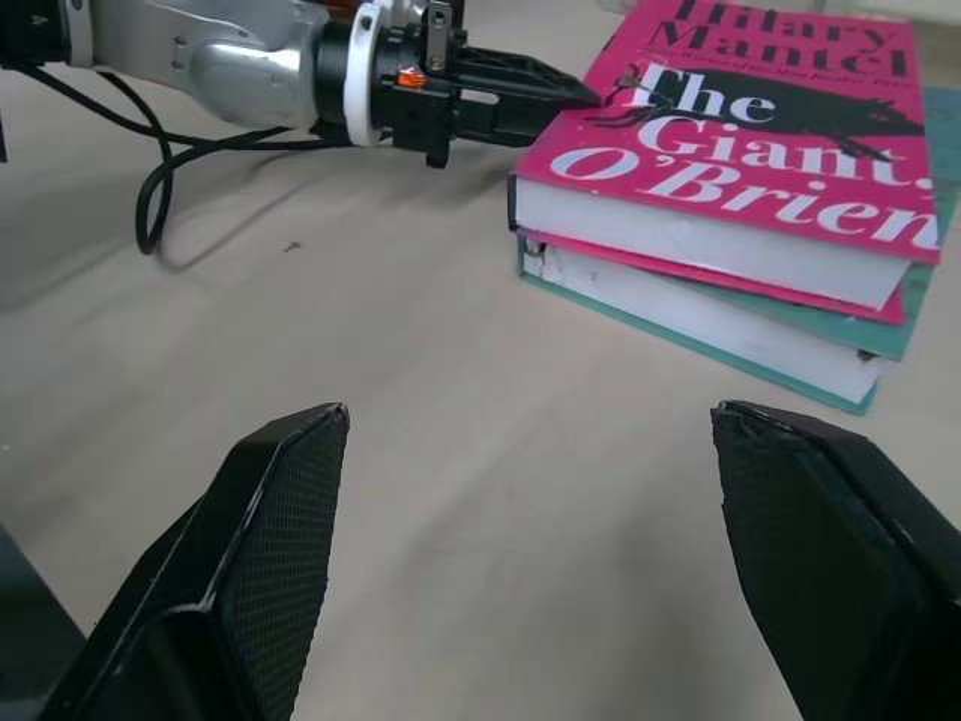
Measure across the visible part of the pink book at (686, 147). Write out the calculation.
Real size: about 16.0 cm
Endpoints: (546, 133), (930, 173)
Size in pixels = sqrt((930 - 546)^2 + (173 - 133)^2) = 386 px
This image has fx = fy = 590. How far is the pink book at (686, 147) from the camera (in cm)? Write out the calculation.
Depth = focal length * real size / size in pixels = 590 * 16.0 / 386 = 24.5 cm
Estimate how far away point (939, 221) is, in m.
0.259
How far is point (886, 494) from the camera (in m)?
0.065
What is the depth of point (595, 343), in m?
0.267
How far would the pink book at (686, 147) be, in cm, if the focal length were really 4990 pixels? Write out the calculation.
Depth = focal length * real size / size in pixels = 4990 * 16.0 / 386 = 206.8 cm
